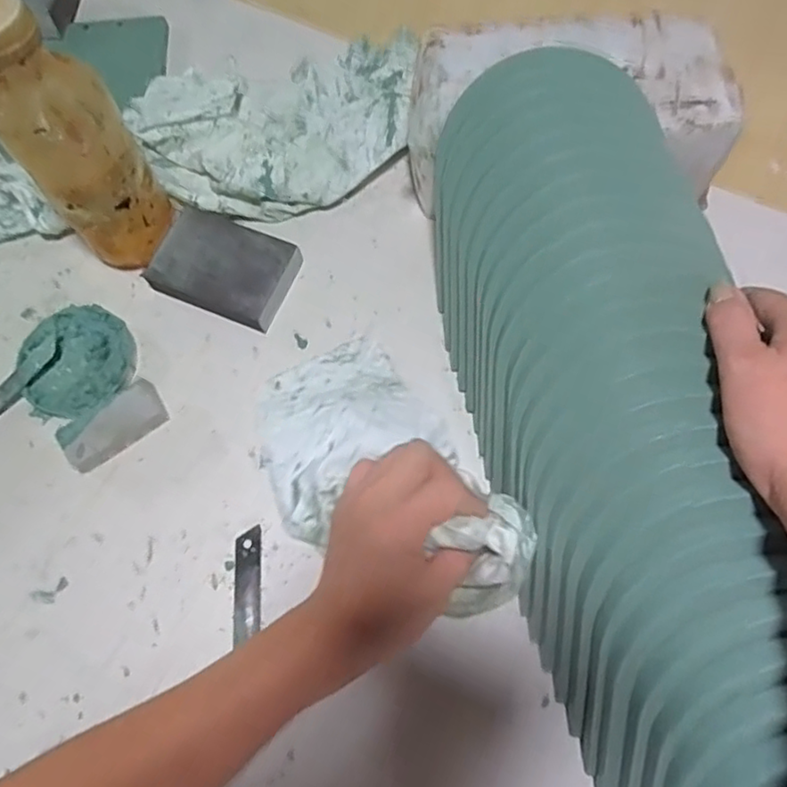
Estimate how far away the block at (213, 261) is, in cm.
48.4
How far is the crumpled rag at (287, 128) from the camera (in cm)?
51.5
